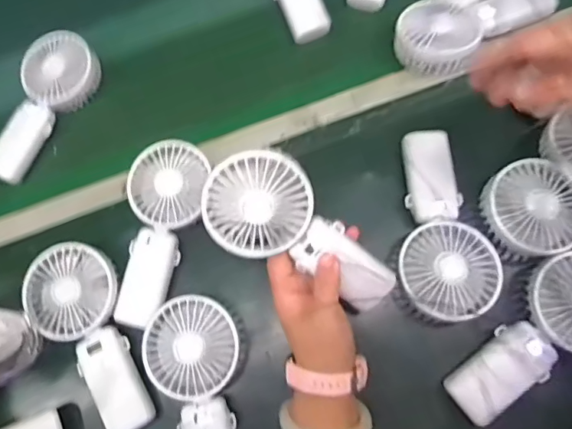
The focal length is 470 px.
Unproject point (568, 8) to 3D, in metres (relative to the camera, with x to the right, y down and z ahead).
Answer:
(0.329, -0.243, 0.551)

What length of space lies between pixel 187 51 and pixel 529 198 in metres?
0.441

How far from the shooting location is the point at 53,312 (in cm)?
44.6

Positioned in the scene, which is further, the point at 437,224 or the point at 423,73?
the point at 423,73

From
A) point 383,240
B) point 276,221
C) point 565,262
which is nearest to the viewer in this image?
point 276,221

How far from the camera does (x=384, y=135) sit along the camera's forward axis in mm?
505

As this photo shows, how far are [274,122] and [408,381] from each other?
0.295 metres

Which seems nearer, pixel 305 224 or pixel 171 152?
pixel 305 224

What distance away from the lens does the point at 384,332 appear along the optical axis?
0.465 metres

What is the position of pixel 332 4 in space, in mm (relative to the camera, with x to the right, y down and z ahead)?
(59, -272, 585)

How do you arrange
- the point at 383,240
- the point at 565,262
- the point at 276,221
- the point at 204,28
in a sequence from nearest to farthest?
the point at 276,221 < the point at 565,262 < the point at 383,240 < the point at 204,28

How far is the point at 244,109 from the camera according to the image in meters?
0.624

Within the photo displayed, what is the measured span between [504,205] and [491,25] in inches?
8.12

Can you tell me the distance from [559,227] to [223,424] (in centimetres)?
35.0

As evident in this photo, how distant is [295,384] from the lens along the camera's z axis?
1.330ft

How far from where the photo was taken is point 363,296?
1.346ft

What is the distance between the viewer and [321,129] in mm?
518

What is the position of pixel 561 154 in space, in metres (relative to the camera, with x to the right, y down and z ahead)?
(0.256, -0.059, 0.454)

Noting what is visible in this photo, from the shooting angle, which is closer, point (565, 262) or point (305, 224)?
point (305, 224)

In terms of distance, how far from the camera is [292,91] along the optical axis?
620mm

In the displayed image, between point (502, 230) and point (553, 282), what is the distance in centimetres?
5.8

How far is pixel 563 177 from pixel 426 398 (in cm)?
24.0

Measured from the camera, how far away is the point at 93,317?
451 millimetres
